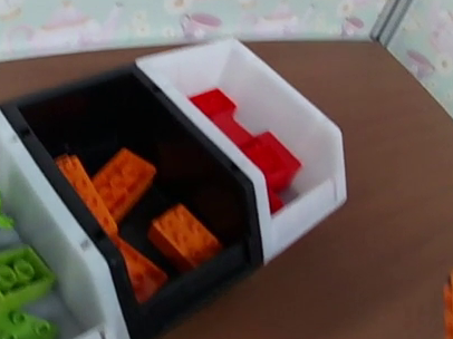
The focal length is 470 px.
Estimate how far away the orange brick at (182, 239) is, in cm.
35.2
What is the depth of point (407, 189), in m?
0.482
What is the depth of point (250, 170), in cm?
31.8
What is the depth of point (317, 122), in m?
0.381
